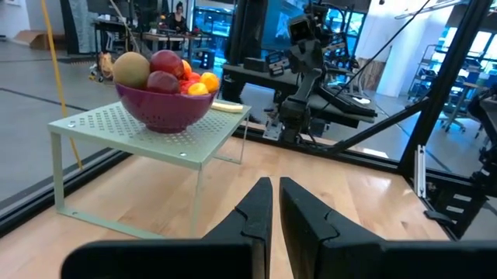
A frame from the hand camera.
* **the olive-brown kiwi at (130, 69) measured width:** 48 millimeters.
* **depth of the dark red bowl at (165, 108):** 331 millimeters.
